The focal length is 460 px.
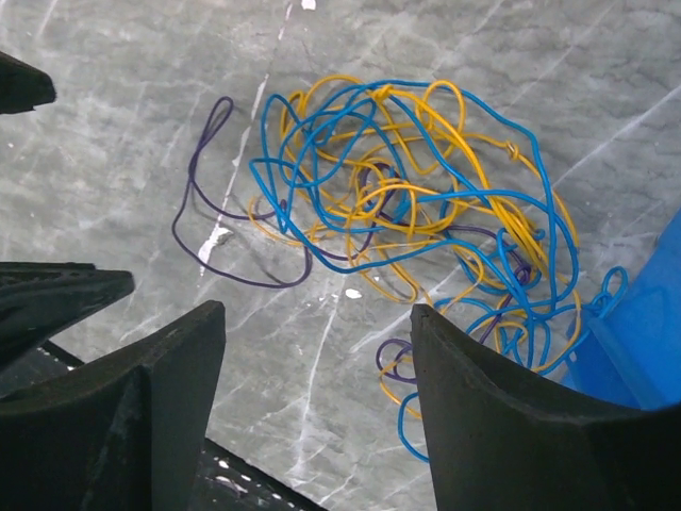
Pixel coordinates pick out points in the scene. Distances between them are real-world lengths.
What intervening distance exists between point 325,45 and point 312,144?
0.05 metres

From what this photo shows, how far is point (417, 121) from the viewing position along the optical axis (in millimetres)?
210

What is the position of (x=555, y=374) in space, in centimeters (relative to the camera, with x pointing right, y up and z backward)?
(10.3, -5.7, -22.2)

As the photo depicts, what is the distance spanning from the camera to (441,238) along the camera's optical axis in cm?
22.3

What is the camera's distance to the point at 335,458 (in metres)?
0.27

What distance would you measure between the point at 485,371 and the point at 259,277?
0.602 feet

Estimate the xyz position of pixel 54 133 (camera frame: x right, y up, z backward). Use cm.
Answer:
(-17.2, 7.3, -27.2)

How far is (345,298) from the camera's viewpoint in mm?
244

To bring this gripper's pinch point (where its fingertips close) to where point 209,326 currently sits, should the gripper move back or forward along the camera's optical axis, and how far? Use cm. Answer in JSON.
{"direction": "back", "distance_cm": 2.2}

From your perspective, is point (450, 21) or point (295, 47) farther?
point (295, 47)

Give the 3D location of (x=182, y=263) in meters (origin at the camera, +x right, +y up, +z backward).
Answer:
(-0.092, -0.005, -0.268)

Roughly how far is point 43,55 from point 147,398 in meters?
0.26

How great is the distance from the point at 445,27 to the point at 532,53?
0.04m

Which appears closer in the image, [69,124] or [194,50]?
[194,50]

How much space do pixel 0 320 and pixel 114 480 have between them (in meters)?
0.07

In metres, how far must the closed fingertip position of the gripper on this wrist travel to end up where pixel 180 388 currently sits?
0.05

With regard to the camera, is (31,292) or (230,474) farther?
(230,474)

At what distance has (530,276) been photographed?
0.695 ft

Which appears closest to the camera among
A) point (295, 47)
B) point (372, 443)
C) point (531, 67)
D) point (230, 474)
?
point (531, 67)

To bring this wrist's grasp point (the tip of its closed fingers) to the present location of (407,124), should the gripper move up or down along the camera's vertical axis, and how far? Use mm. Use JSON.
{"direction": "up", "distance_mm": 78}

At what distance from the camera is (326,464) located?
0.890 ft

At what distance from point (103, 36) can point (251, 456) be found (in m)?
0.26

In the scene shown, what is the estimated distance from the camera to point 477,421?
0.264ft

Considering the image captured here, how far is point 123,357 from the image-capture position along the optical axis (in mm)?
93

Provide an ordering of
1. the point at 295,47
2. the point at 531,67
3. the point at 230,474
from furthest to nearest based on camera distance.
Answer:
the point at 230,474
the point at 295,47
the point at 531,67

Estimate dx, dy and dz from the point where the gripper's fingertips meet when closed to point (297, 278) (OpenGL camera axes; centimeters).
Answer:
(-1.5, 0.6, -10.0)

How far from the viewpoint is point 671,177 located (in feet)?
0.63
